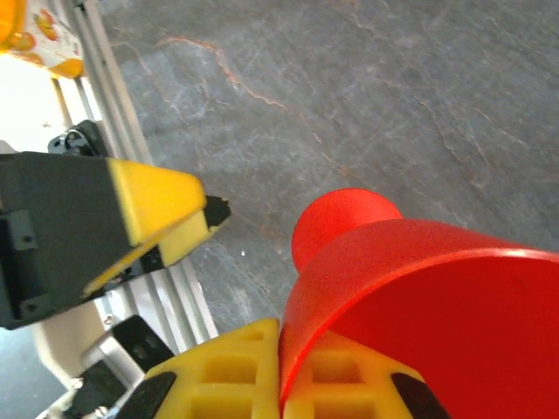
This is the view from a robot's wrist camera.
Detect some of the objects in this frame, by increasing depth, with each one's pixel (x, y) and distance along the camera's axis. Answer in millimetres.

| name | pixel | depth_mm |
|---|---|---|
| orange and white package | [30, 31] | 345 |
| aluminum profile rail | [172, 300] | 371 |

